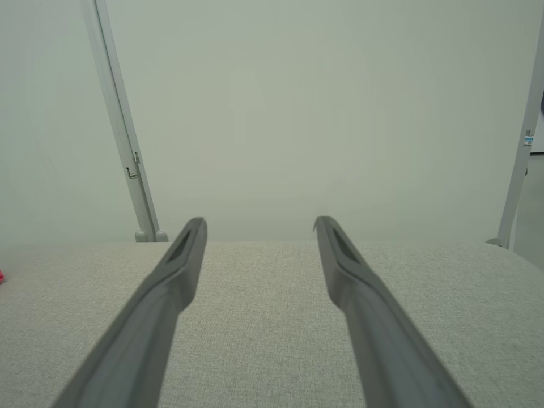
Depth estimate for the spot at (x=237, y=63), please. 635 mm
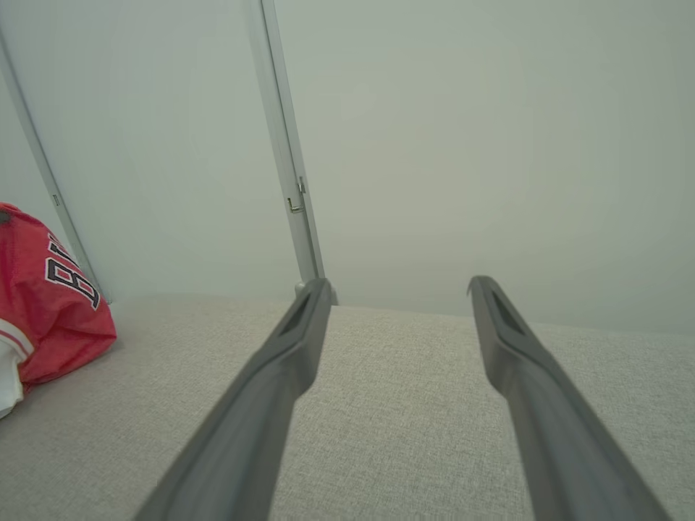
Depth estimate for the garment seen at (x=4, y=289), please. 383 mm
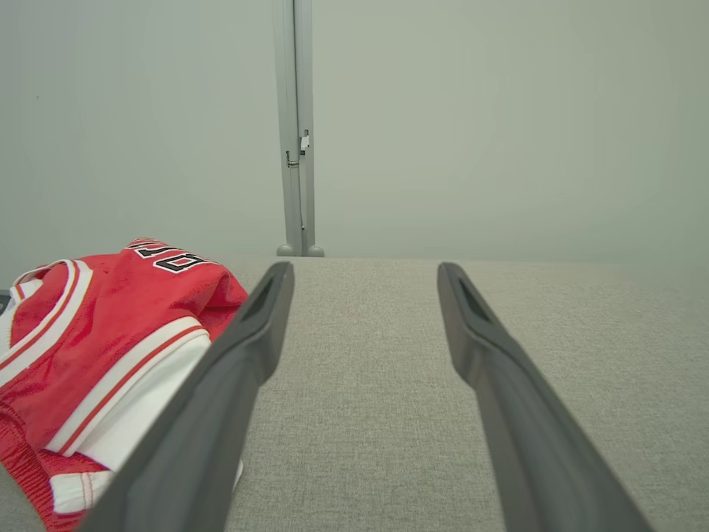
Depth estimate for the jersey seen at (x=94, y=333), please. 225 mm
